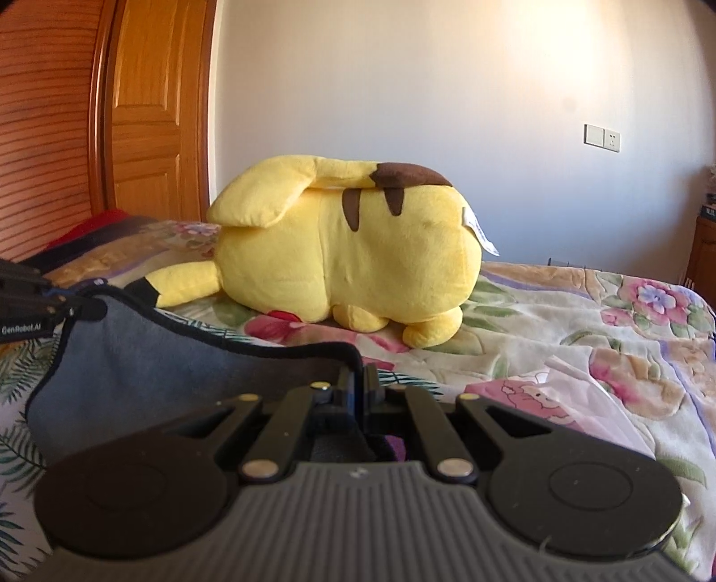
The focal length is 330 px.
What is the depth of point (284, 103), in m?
1.371
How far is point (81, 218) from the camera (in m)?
0.613
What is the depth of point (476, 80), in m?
1.067
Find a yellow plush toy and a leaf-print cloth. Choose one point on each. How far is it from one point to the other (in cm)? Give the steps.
Yellow plush toy: at (366, 243), depth ≈ 39.3 cm
Leaf-print cloth: at (642, 336), depth ≈ 39.1 cm
Gap across the image ≈ 47.2 cm
Depth gap = 39.3 − 39.1 = 0.2 cm
Total distance = √(gap across the image² + depth gap²) = √(47.2² + 0.2²) = 47.2 cm
